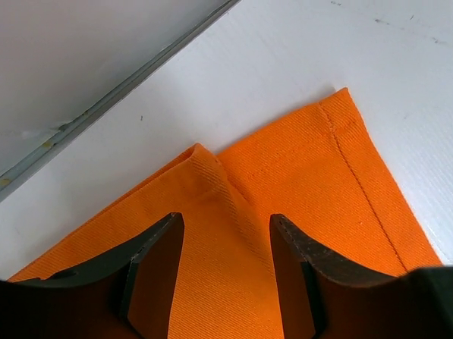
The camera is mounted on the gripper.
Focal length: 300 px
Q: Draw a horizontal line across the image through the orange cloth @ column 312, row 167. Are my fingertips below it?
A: yes
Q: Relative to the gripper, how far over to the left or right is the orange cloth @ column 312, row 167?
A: right: 5.1 cm
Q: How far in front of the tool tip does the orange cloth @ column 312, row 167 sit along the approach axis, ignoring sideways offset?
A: 3.7 cm
